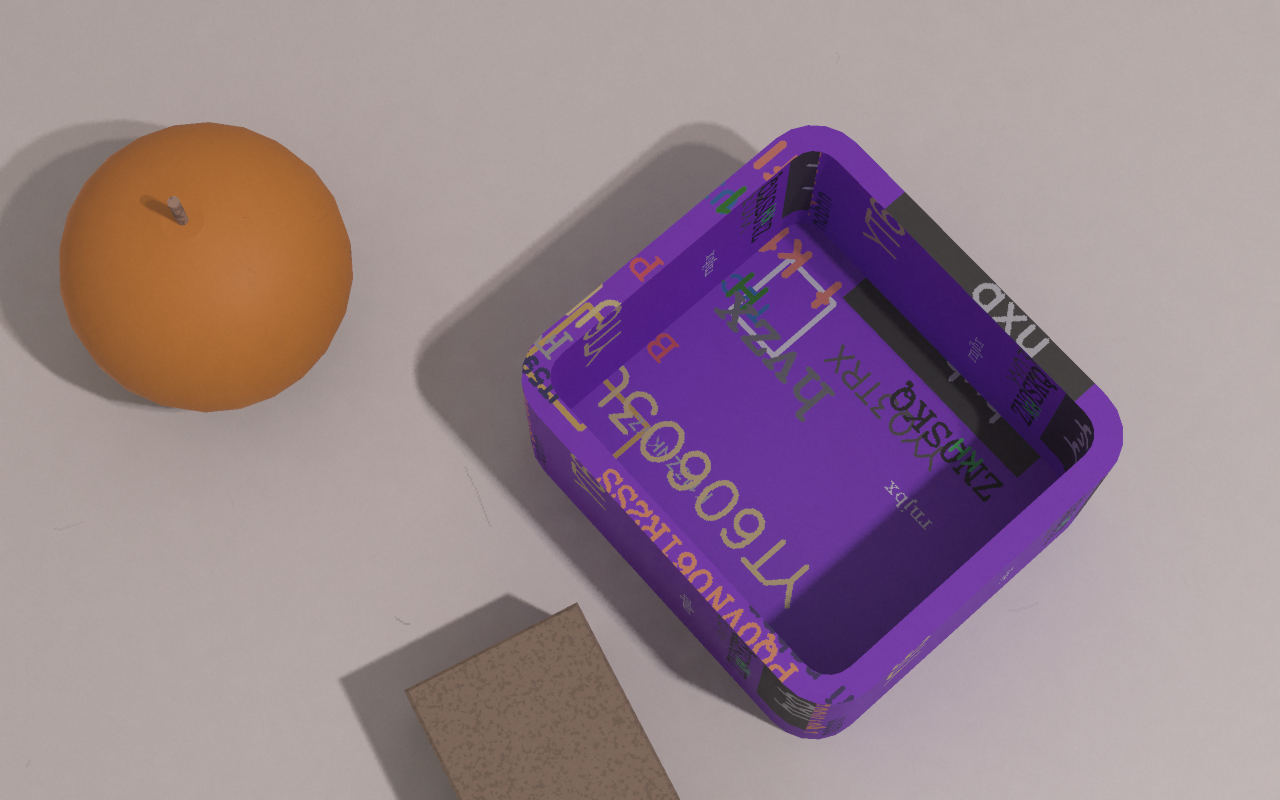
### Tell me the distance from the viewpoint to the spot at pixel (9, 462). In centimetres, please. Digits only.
54

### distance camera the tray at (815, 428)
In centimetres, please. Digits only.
54

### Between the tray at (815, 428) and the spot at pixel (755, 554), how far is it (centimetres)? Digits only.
3

